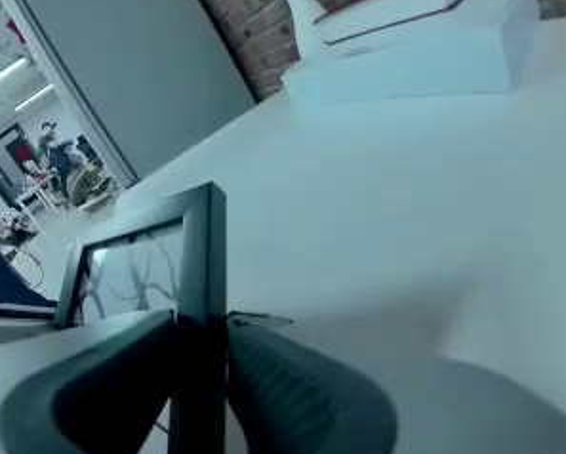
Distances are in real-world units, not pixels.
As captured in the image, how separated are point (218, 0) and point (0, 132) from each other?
172.39 inches

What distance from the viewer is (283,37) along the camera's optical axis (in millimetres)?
717

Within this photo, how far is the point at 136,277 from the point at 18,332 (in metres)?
0.07

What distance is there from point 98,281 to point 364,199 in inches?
7.32

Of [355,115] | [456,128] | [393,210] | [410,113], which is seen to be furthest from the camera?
[355,115]

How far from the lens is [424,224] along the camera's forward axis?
172 mm

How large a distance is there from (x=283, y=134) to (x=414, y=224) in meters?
0.27

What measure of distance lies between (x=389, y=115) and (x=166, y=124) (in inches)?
28.80

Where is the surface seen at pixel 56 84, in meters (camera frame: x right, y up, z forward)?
(-0.669, 0.416, 0.609)

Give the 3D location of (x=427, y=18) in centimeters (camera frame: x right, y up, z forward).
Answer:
(18.8, 23.1, 28.6)

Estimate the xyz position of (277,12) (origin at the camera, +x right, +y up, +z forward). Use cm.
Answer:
(1.7, 56.9, 65.2)

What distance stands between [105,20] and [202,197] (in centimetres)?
89.6

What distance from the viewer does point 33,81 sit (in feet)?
9.11

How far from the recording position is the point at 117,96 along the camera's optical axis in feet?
2.29

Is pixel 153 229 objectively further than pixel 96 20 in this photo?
No

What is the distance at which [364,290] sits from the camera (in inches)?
6.05

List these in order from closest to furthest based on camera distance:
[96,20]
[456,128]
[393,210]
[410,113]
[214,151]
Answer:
[393,210]
[456,128]
[410,113]
[214,151]
[96,20]

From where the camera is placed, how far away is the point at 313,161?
0.30 metres

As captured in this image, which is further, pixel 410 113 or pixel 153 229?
pixel 410 113

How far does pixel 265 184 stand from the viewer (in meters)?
0.31

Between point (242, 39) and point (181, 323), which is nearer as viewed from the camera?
point (181, 323)

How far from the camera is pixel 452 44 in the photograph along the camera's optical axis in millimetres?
227

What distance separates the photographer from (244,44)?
0.86 meters
